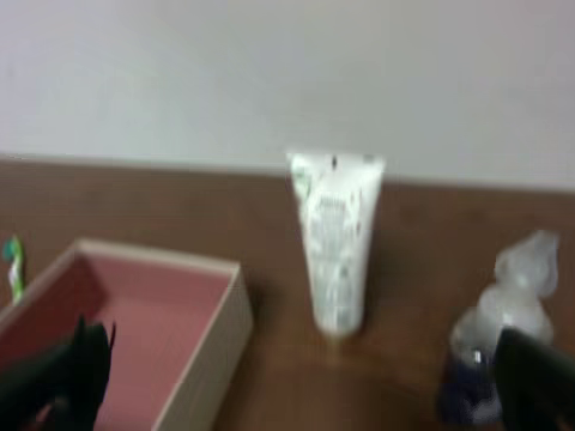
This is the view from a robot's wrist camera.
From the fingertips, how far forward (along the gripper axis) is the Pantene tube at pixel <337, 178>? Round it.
8 in along the approach axis.
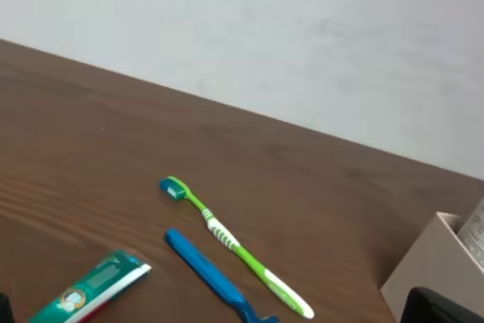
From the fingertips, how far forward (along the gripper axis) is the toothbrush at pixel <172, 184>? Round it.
11 in along the approach axis.
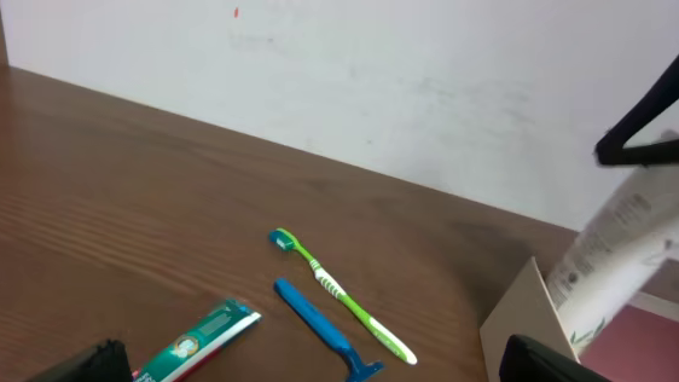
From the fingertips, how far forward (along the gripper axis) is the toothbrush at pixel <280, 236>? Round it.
11 in along the approach axis.
